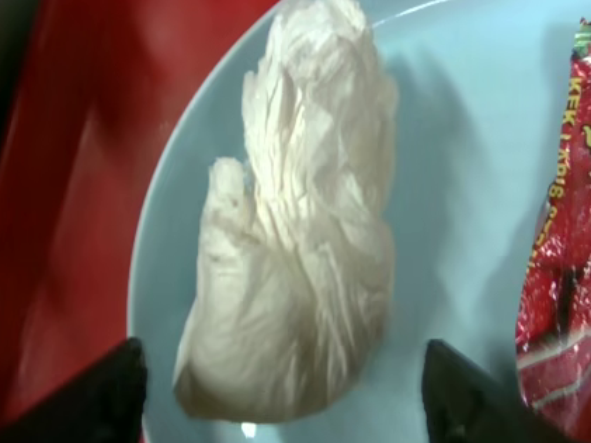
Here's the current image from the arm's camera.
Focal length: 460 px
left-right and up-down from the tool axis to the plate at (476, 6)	Right 43 mm, up 67 mm
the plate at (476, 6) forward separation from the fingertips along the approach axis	38 mm
